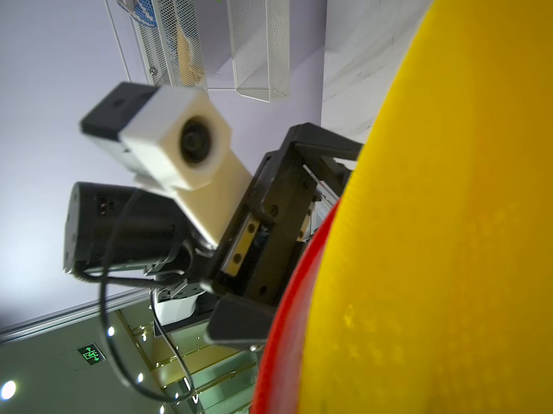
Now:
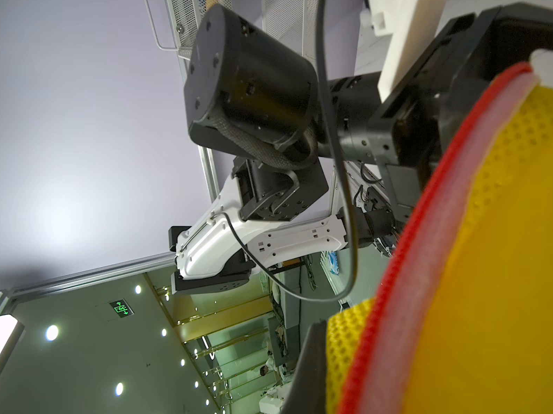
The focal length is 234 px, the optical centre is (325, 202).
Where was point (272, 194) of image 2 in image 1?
moved
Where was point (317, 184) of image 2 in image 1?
moved
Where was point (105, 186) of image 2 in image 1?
hidden
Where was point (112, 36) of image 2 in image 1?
[87, 80]
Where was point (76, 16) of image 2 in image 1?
[51, 63]
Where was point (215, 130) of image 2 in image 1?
moved
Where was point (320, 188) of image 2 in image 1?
moved
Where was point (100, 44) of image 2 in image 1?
[74, 87]
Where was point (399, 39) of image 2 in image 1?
moved
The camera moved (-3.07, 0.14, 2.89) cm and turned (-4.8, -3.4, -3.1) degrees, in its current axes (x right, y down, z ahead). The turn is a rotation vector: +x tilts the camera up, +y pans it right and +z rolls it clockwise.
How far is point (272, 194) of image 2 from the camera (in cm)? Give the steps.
Same point in image 1: it moved, so can't triangulate
Depth ≈ 21.0 cm
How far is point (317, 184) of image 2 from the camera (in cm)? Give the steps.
Same point in image 1: it moved, so can't triangulate
Depth ≈ 21.3 cm
